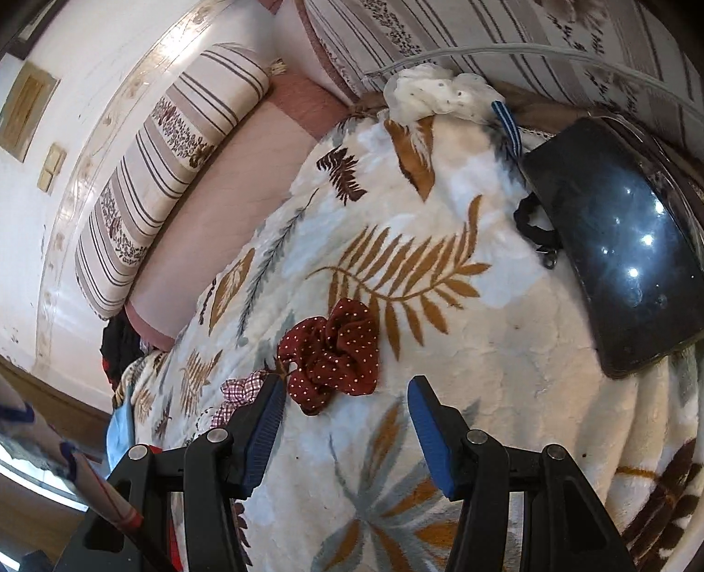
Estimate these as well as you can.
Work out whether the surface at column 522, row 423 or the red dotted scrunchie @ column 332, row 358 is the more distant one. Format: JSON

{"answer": "red dotted scrunchie @ column 332, row 358"}

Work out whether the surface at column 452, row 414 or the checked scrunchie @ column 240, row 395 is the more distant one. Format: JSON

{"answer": "checked scrunchie @ column 240, row 395"}

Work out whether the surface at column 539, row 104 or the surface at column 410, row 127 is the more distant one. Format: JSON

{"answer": "surface at column 410, row 127"}

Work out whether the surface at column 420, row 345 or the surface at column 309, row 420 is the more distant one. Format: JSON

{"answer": "surface at column 309, row 420"}

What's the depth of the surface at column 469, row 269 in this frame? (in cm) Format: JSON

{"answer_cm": 18.6}

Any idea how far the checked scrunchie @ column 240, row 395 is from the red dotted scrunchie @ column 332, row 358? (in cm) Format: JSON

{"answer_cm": 13.1}

